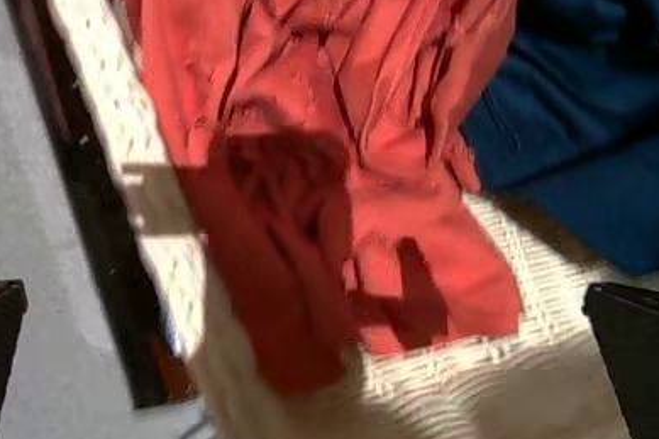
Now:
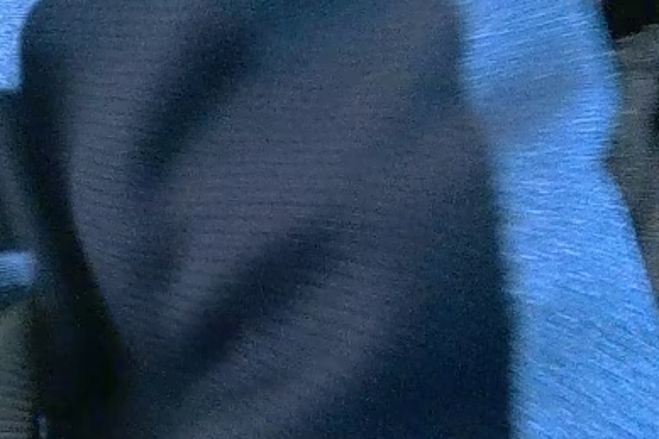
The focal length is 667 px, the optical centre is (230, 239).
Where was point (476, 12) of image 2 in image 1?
out of view
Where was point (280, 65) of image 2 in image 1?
out of view
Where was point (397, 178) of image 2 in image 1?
out of view
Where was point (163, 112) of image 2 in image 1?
out of view
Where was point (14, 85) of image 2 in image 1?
out of view
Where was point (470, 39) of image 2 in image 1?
out of view
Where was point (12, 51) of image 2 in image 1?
out of view
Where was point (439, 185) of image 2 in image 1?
out of view
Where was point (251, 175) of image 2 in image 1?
out of view
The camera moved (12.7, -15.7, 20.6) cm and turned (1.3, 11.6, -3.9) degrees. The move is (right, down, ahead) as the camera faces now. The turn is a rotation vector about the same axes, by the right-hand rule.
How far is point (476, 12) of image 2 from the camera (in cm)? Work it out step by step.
In image 1: out of view, so can't triangulate
Depth by eye ~ 8.7 cm
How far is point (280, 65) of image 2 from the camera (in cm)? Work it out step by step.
In image 1: out of view, so can't triangulate
Depth by eye ~ 9.2 cm
